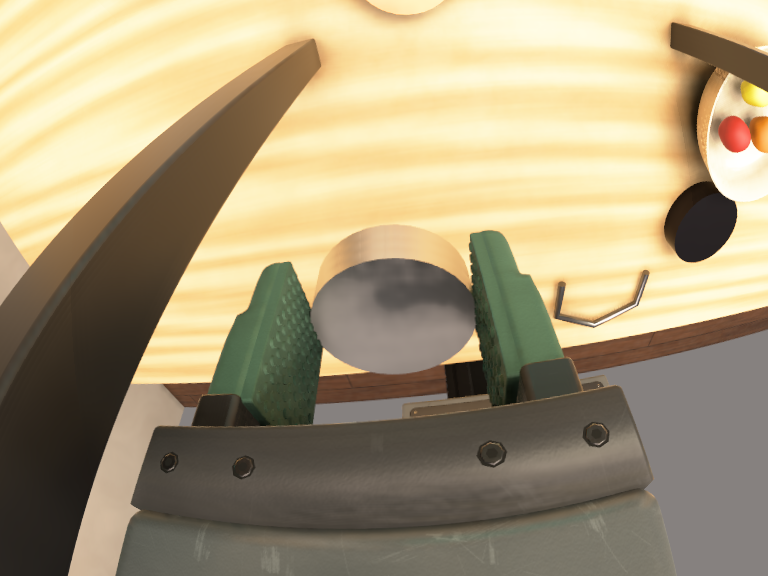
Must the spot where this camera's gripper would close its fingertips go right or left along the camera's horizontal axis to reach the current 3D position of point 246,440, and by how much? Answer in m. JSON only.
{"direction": "left", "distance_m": 0.027}

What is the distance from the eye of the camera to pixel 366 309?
0.128 m

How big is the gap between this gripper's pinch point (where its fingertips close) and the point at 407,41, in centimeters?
24.2

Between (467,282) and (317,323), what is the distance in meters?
0.052

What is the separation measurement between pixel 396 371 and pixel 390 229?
0.056m

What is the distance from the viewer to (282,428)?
6.9 cm

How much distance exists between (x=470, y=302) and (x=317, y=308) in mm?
49

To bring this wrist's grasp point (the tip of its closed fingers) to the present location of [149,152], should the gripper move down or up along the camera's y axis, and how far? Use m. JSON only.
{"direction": "up", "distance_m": 0.043}

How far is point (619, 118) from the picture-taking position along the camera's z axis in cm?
30.4

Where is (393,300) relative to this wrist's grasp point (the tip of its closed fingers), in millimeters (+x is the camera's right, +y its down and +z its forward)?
(1, 3, -6)

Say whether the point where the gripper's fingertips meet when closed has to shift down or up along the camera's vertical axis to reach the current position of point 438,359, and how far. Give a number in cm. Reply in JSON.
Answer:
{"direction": "down", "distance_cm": 2.5}

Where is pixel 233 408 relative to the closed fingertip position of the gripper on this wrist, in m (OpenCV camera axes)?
(-0.035, 0.026, -0.050)

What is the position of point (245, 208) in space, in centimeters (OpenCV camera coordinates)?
(-13.9, -8.0, 37.9)

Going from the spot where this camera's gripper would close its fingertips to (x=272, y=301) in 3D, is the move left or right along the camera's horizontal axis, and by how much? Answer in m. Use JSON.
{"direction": "left", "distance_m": 0.033}

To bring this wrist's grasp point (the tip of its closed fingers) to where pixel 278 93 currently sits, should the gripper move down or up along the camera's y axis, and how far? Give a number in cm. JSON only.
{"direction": "up", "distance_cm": 9.9}

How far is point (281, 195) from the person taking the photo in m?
0.370

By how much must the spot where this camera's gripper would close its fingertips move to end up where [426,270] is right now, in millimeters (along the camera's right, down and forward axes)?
(11, -6, -14)

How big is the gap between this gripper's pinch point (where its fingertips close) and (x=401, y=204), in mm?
260

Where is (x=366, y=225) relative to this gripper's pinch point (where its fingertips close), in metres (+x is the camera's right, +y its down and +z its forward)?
(-0.019, -0.064, 0.263)

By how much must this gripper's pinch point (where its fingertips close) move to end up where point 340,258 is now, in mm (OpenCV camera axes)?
(-15, -10, -8)
